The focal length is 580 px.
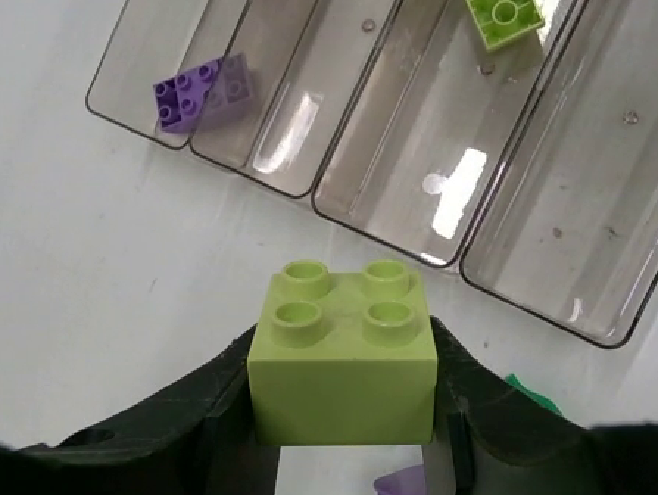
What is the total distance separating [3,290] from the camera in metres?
0.426

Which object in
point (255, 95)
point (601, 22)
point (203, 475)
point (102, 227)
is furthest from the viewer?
point (102, 227)

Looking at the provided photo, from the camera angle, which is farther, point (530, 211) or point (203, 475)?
point (530, 211)

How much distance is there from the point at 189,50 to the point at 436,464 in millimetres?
357

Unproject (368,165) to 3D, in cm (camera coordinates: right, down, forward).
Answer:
(2.4, -4.8, 33.9)

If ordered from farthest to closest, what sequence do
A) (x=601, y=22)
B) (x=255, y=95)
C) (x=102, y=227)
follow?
1. (x=102, y=227)
2. (x=255, y=95)
3. (x=601, y=22)

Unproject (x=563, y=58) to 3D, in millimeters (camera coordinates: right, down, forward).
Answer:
(127, -103, 306)

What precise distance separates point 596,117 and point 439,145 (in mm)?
85

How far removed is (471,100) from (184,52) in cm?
19.6

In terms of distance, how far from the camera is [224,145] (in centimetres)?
37.4

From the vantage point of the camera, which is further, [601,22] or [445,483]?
[601,22]

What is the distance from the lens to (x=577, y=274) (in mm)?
291

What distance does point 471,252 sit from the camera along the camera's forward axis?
31.2cm

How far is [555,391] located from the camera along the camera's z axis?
289 mm

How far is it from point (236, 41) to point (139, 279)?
0.166 m

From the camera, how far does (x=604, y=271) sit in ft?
0.941

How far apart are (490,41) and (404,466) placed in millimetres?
235

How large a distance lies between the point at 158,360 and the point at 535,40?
0.975ft

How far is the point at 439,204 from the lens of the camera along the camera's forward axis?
0.321m

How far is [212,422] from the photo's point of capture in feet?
0.268

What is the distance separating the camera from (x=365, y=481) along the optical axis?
0.319 m

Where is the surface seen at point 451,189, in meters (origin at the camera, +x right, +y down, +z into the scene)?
(0.069, -0.032, 0.320)

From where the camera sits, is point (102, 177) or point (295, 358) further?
point (102, 177)
